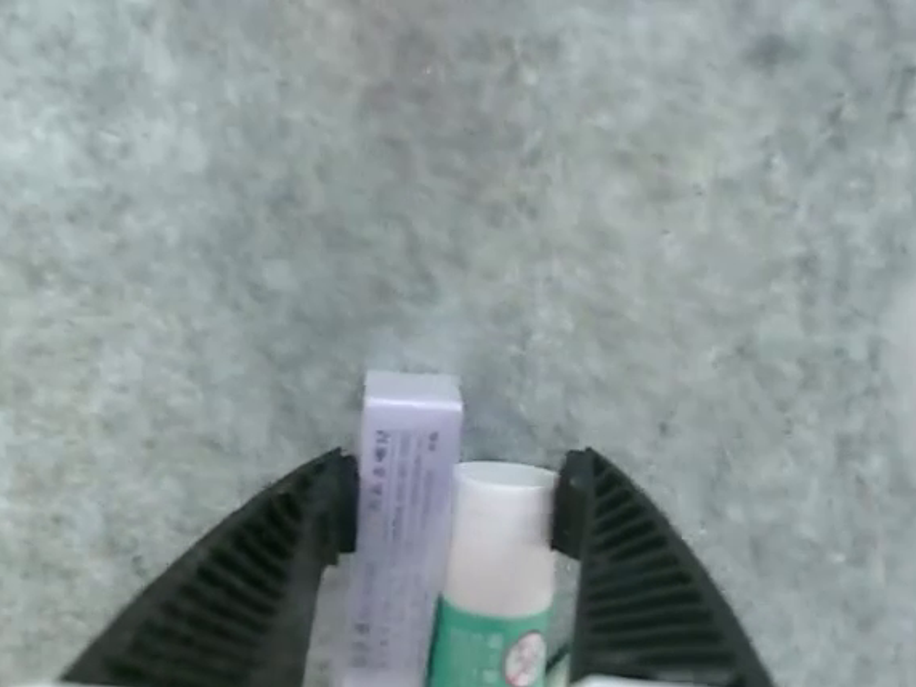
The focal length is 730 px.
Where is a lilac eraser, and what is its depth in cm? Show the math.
Position in the image: (401, 530)
Opposite edges: (356, 543), (448, 551)
Size in the image = sqrt((448 - 356)**2 + (551 - 543)**2) = 92 px
Physical size ~ 1.5 cm
Depth = focal length * physical size / size in the image = 730 * 1.5 / 92 = 11.9 cm
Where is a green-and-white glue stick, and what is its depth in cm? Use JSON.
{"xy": [493, 610], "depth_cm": 12.0}
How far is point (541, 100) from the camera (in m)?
0.110
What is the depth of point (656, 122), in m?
0.111
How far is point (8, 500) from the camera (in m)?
0.130
